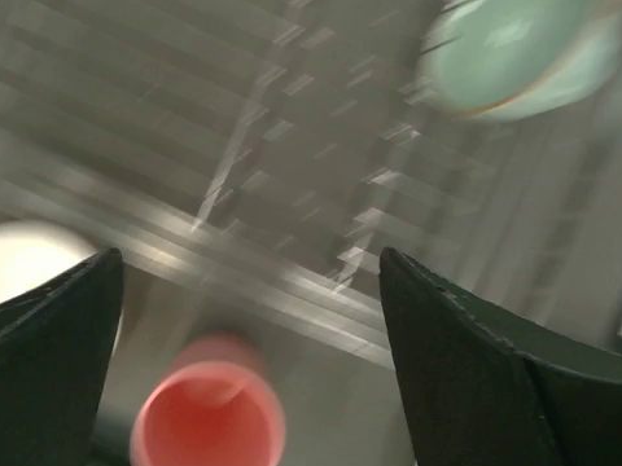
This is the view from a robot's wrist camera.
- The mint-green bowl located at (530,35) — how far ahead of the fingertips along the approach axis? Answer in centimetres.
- About 16.1 centimeters along the axis.
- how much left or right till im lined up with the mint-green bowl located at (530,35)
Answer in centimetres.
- From here, 15.0 centimeters to the right.
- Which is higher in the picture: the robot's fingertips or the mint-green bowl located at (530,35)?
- The mint-green bowl located at (530,35) is higher in the picture.
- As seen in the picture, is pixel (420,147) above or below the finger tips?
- Pixel (420,147) appears above the finger tips in the picture.
